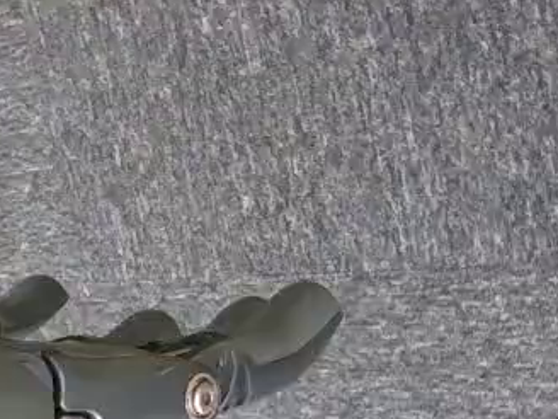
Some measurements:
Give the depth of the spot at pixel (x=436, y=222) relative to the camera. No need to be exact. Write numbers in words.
fifty-three centimetres

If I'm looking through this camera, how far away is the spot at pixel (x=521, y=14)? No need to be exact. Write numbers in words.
forty-nine centimetres

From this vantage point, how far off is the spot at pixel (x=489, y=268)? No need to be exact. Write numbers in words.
fifty-two centimetres

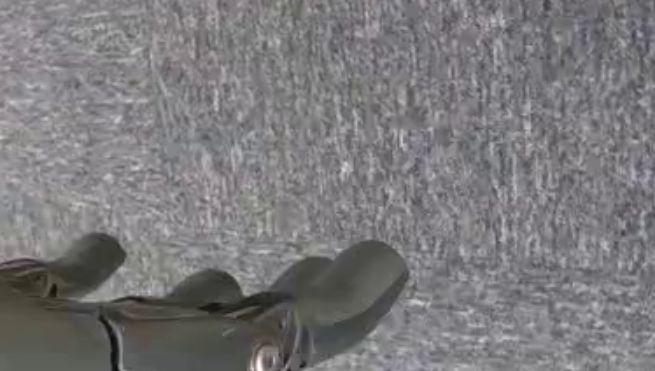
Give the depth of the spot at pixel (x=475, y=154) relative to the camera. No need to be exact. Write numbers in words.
fifty-two centimetres

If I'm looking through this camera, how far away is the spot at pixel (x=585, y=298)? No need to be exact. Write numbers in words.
fifty-one centimetres

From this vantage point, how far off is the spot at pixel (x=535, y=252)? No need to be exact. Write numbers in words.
fifty-two centimetres

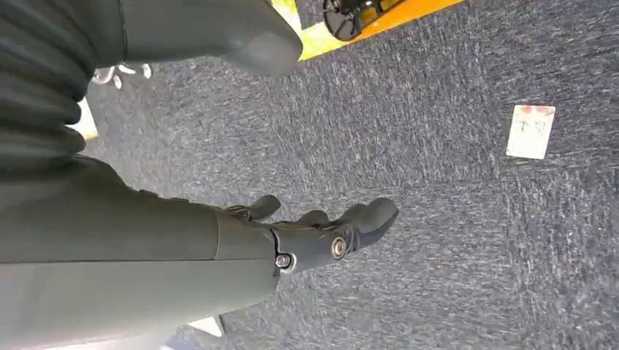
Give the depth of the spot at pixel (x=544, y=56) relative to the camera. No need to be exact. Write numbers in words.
forty centimetres

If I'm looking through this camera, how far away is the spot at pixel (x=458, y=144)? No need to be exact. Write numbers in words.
forty-eight centimetres

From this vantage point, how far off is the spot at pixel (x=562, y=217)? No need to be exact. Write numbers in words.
forty-three centimetres

